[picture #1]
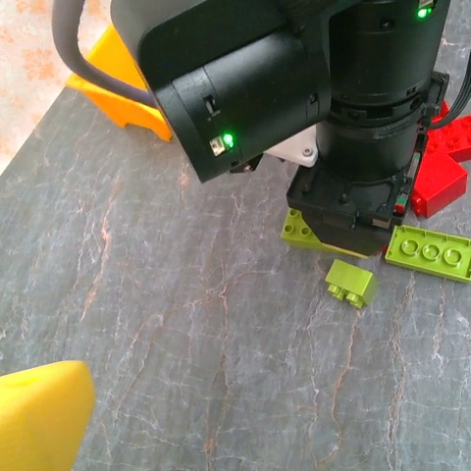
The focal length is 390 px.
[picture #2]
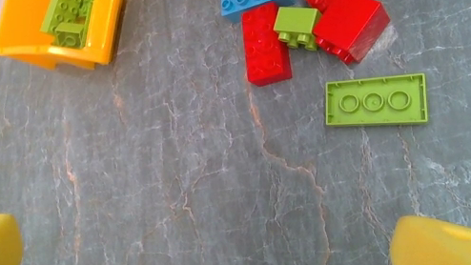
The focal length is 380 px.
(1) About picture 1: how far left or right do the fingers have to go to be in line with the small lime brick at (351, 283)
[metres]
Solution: Taken left-right from the claw, the small lime brick at (351, 283) is located 0.051 m to the right.
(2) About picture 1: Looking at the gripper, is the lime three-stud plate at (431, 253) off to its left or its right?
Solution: To reach the lime three-stud plate at (431, 253), the hand has to go right.
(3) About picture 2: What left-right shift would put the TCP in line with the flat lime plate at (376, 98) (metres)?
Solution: The arm's lateral step to align the jaws with the flat lime plate at (376, 98) is 0.117 m to the right.
